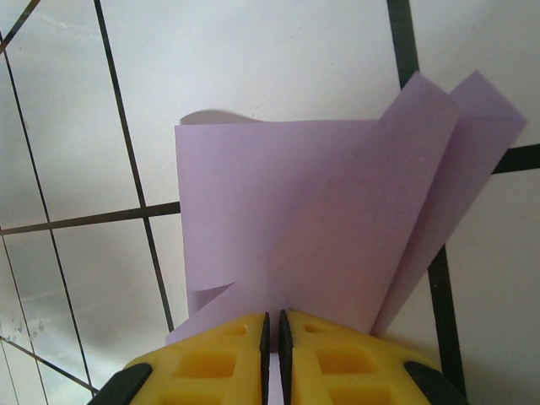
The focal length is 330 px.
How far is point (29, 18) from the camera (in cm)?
15.3
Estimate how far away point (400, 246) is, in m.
0.07
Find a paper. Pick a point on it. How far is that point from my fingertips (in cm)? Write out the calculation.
Where the fingertips would meet: pixel (277, 329), depth ≈ 9.3 cm
Paper: pixel (302, 213), depth ≈ 8.2 cm
Forward = object depth - fingertip depth = 8.2 - 9.3 = -1.1 cm
Right of the fingertips ≈ 0.6 cm
Down from the fingertips ≈ -3.3 cm
Distance = √(forward² + right² + down²) = √((-1.1)² + 0.6² + (-3.3)²) = 3.5 cm
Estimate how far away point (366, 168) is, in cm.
6.9
